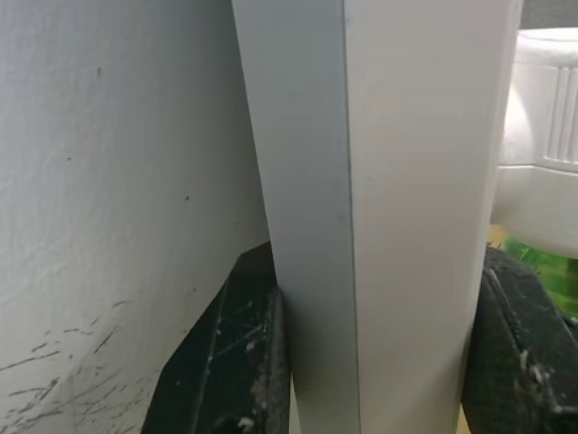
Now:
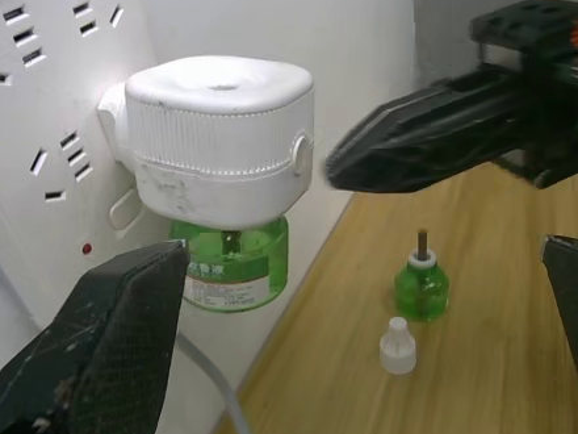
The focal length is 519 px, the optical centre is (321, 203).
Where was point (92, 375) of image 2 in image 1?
on the gripper
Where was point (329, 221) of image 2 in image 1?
hidden
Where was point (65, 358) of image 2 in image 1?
on the gripper
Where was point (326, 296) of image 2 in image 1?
hidden
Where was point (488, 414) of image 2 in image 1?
out of view
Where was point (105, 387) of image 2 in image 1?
on the gripper
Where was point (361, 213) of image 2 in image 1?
hidden
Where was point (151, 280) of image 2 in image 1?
on the gripper
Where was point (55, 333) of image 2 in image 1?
on the gripper
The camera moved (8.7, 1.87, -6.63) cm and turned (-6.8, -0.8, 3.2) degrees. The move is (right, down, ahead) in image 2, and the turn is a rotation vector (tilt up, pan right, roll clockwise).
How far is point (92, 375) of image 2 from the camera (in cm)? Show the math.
In image 1: it moves with the camera, so can't triangulate
Estimated depth ≈ 6.3 cm
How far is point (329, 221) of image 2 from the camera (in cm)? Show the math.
In image 1: hidden, so can't triangulate
Estimated depth ≈ 50.9 cm
